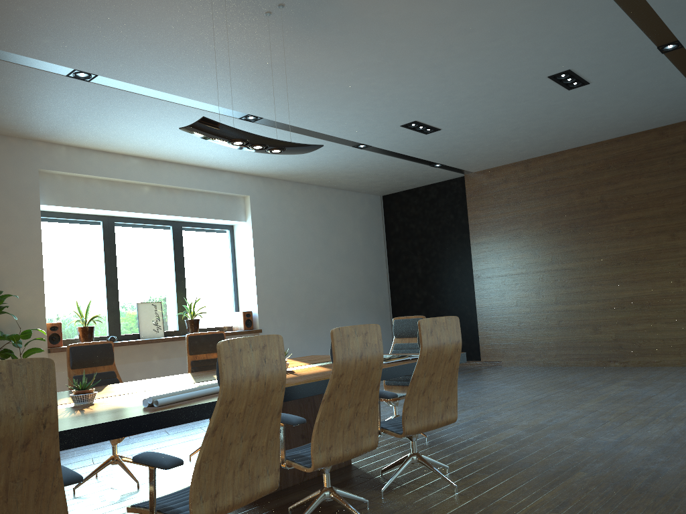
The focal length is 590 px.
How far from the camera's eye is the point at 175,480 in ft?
15.1

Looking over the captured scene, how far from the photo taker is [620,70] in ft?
22.2

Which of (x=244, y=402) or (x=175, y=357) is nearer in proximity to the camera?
(x=244, y=402)

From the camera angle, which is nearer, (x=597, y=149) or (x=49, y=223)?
(x=49, y=223)

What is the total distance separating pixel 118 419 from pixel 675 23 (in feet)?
19.8

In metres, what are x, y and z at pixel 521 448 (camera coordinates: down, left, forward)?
(1.32, -1.44, 4.80)

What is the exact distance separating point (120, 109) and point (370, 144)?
366 centimetres

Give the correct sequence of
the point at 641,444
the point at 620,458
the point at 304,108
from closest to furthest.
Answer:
the point at 620,458 → the point at 641,444 → the point at 304,108

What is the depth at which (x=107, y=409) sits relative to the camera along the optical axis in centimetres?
303

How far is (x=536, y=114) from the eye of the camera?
813 centimetres

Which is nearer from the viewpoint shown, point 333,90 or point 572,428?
point 572,428

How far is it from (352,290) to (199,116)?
560 cm

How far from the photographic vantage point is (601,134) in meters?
9.36

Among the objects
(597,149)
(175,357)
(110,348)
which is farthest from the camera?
(597,149)

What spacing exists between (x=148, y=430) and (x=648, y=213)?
8.91 meters

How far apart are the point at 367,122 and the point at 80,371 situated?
15.9 feet

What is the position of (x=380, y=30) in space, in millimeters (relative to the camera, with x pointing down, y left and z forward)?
(-2291, -335, 5348)

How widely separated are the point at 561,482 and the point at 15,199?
6902 millimetres

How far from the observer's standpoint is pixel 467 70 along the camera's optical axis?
21.0 feet

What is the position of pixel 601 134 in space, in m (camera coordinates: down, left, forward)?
(-2.37, -4.09, 9.37)

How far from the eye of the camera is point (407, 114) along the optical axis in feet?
25.3

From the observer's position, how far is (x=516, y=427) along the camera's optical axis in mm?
5604

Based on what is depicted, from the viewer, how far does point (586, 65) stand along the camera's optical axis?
6524mm
